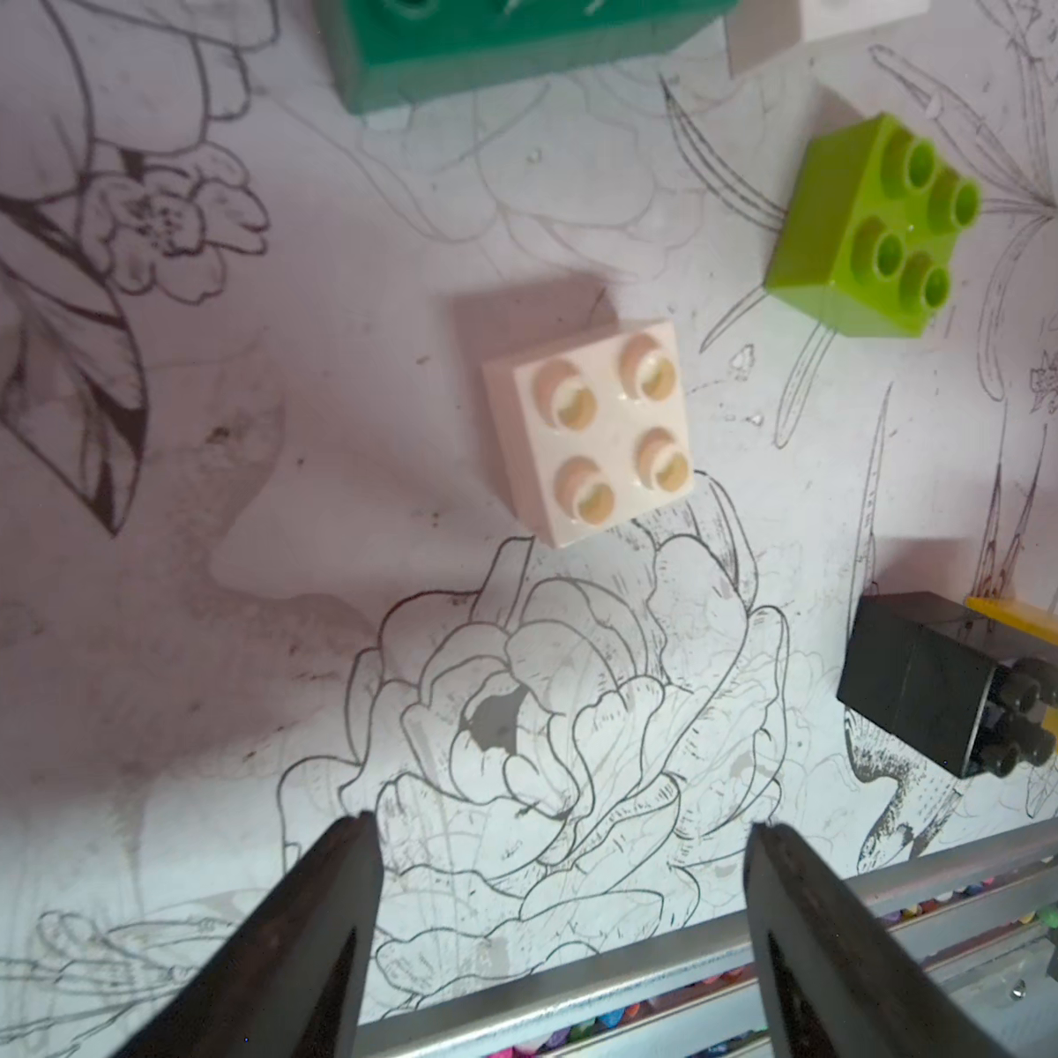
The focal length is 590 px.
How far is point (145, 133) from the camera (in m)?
0.09
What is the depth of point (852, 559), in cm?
17.1
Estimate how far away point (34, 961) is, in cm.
10.6
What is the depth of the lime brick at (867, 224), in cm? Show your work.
Real size ≈ 3.6 cm
Endpoints: (793, 198), (950, 255)
Size in the image = √((950 - 793)² + (255 - 198)²) = 167 px
Distance from the camera = focal length × real size / size in the image = 590 × 3.6 / 167 = 12.7 cm
